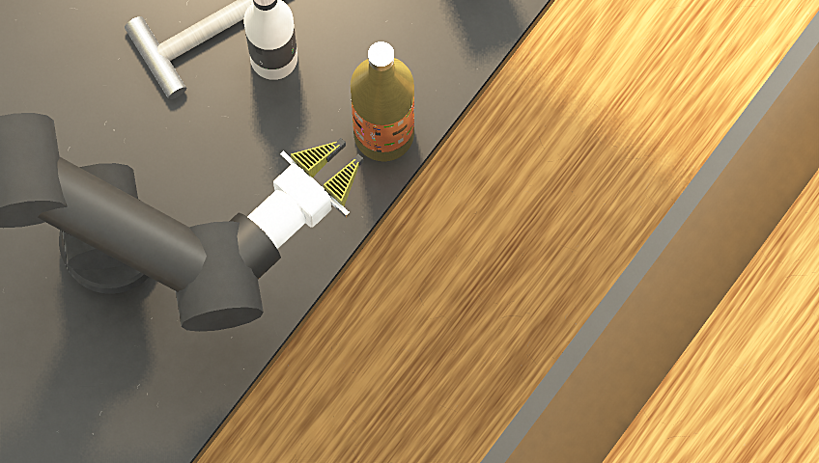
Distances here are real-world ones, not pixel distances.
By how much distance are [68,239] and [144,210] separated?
19.8 centimetres

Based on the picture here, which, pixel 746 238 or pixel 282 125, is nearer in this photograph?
pixel 282 125

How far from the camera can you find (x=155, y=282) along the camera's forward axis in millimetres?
3518

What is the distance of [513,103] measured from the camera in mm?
4352

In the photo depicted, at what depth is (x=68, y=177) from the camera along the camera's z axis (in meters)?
3.164

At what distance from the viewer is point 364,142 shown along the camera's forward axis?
3.507 metres

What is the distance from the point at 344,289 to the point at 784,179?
76.0 centimetres

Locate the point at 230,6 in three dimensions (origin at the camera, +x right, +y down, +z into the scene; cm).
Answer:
(-22.6, -28.4, 358.9)

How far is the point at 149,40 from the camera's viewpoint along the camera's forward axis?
11.727 feet

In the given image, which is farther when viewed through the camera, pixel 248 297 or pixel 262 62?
pixel 262 62

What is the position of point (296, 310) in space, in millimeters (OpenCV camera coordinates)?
(-140, 97, 3508)

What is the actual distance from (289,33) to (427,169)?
2.930 ft

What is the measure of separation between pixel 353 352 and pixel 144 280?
0.787 metres

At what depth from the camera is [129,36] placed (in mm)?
3588

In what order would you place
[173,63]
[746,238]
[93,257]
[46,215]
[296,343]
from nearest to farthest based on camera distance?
[46,215]
[93,257]
[173,63]
[746,238]
[296,343]

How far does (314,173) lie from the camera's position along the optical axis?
3321mm

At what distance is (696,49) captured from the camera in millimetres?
4374

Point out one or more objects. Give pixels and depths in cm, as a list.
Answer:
- hammer (180, 43): 357.4 cm
